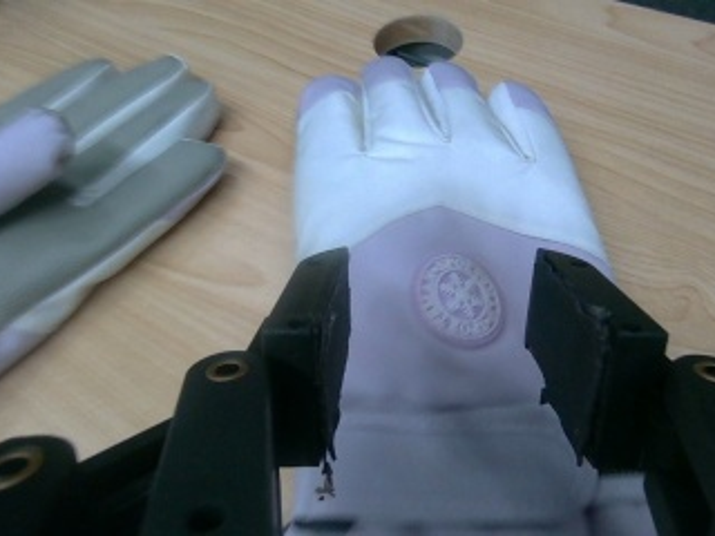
Q1. Work out how far the surface at (311, 452) is from the camera's viewpoint.
A1. 7.8 cm from the camera.

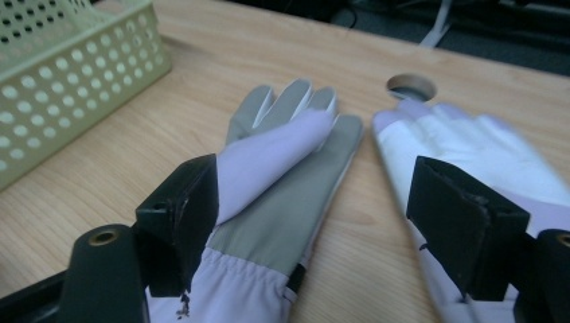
Q2. Work out how far the white glove near (471, 155) is from the camera's viewpoint.
A2. 20.0 cm from the camera.

